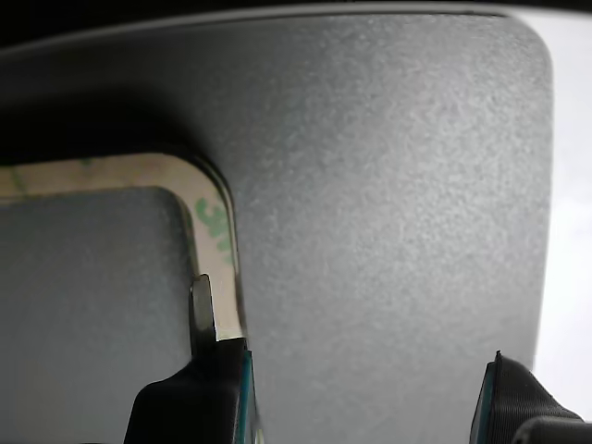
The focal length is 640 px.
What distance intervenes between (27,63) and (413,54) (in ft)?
0.428

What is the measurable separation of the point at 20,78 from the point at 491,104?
0.532 feet

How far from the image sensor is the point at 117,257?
0.729 ft

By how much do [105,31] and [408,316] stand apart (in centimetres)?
14.9

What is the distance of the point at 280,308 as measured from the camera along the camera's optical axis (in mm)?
232

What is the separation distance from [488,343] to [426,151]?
0.275ft

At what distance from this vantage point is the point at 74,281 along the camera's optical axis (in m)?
0.226

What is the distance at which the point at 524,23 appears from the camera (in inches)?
7.55

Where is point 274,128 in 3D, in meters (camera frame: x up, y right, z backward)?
(0.035, -0.010, -0.205)

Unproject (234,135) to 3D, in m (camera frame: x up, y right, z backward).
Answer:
(0.033, -0.023, -0.206)

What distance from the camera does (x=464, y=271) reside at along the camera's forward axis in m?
0.228

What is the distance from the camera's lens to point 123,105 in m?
0.200

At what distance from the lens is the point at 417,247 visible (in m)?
0.224

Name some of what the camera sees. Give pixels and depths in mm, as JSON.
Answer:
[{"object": "mat", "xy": [388, 203], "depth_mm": 217}]

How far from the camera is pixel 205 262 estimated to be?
0.640ft
